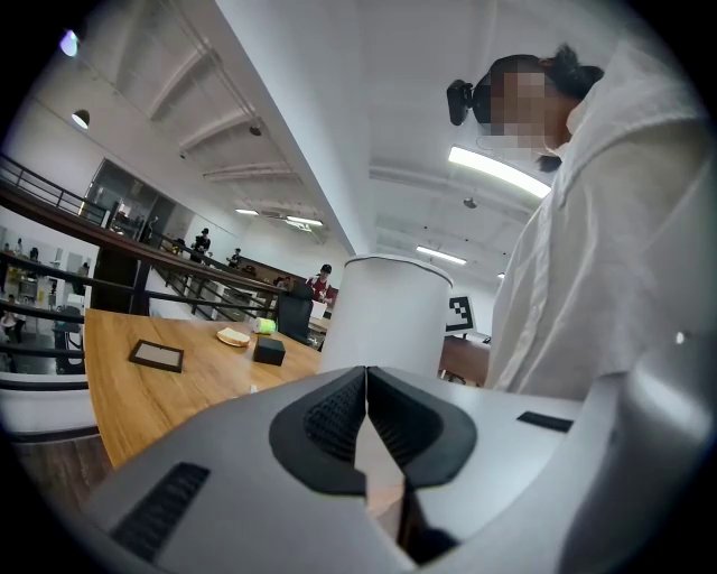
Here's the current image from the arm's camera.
Could you figure out which of pixel (363,179) and pixel (238,166) is farther away? Tell me briefly.
For pixel (363,179) versus pixel (238,166), the deeper object is pixel (238,166).
Camera-to-pixel (466,235) range? Tell me briefly.
Pixel (466,235) is at a depth of 3.6 m.
When you look at this picture and think about how far things are from the camera, which would you say is nearer, pixel (466,257) or pixel (370,132)? Answer in a sentence.
Of pixel (466,257) and pixel (370,132), the camera is closer to pixel (370,132).
distance from camera to pixel (385,240)? Tell me briefly.
The distance between the lens and pixel (385,240) is 5.2 m.
From the camera, how far is pixel (365,168)? Tell me briefly.
Judging by eye, pixel (365,168) is 2.6 m from the camera.
